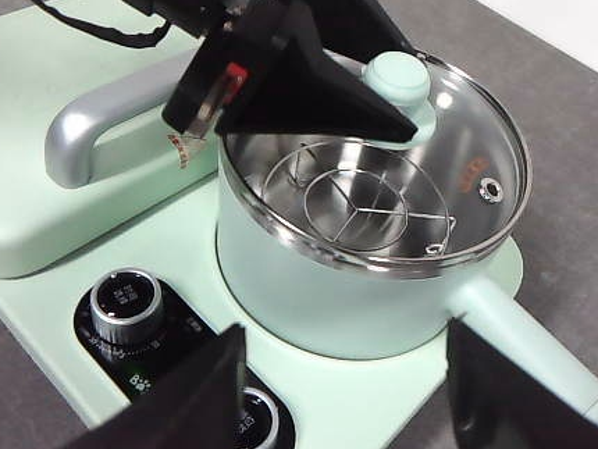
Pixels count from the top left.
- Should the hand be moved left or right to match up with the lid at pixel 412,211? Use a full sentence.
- With the gripper as reference, the lid at pixel 412,211 sits to the right.
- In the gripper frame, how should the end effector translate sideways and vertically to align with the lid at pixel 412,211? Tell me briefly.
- You'd move 3.9 centimetres right and 7.0 centimetres down.
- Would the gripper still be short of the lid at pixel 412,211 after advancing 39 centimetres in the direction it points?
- nope
